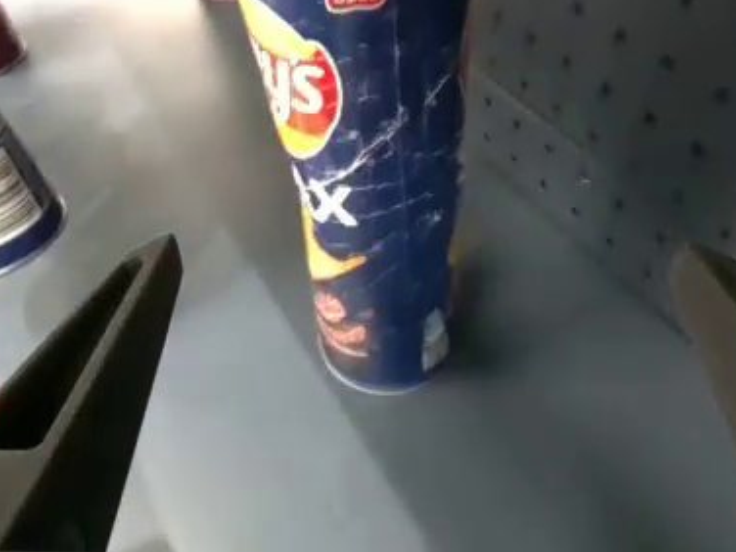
Question: Relative to the camera, is the standing can @ 368,181 nearer than the point at 132,132? (yes/no)
Answer: yes

Question: Relative to the camera, is the point at 94,429 nearer than the point at 218,462? (yes/no)
Answer: yes

Question: Relative to the camera, is the point at 192,525 nearer than the point at 267,157? (yes/no)
Answer: yes

Question: Relative to the camera, is the point at 498,519 nearer than the point at 212,47? (yes/no)
Answer: yes

Question: Determine the distance from the standing can @ 368,181 to the point at 192,525. Round it. Answer in a sentence.
Answer: In the real scene, the standing can @ 368,181 and the point at 192,525 are separated by 0.17 m, point to point.

